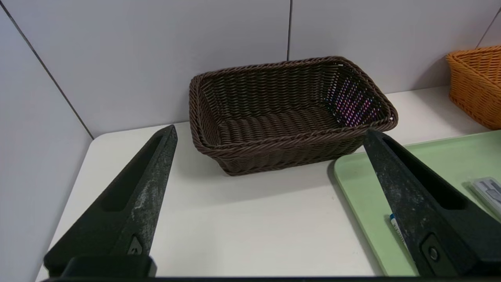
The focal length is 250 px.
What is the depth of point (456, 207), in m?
0.077
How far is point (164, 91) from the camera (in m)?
0.470
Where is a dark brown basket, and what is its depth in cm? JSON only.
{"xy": [284, 114], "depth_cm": 50.7}
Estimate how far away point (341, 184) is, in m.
0.382
